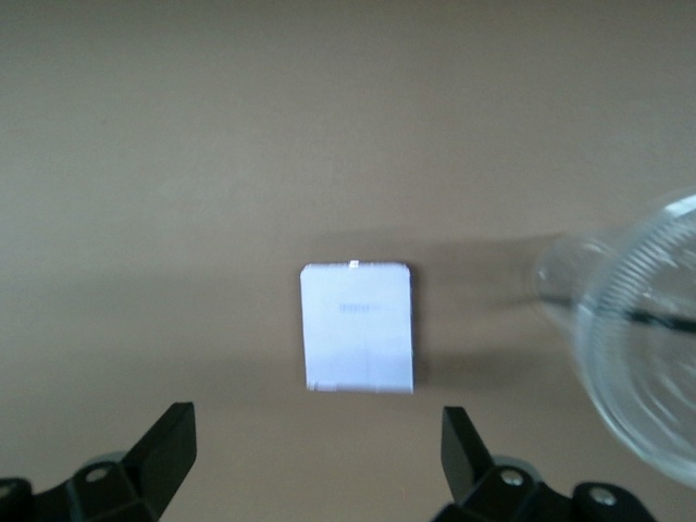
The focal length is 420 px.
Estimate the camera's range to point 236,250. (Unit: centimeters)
Roughly 30.6 centimeters from the viewpoint.

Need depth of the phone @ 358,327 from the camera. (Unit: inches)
About 11.3 inches.

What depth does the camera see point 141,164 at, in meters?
The camera is 0.310 meters from point 141,164.

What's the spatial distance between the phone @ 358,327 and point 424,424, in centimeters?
About 8.6 centimeters apart.

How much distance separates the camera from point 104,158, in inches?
It's about 12.4 inches away.

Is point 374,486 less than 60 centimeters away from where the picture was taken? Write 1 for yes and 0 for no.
1

